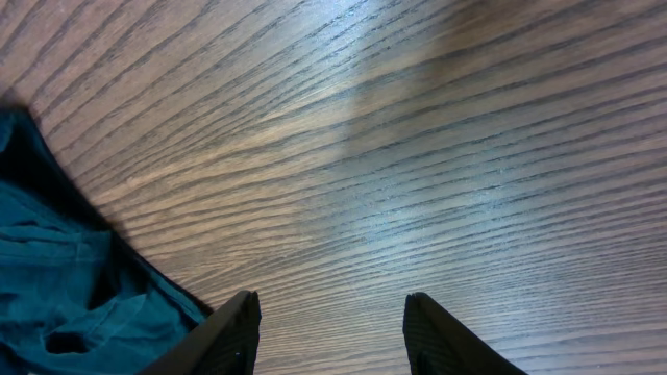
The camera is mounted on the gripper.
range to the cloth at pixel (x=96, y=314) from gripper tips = 24 centimetres
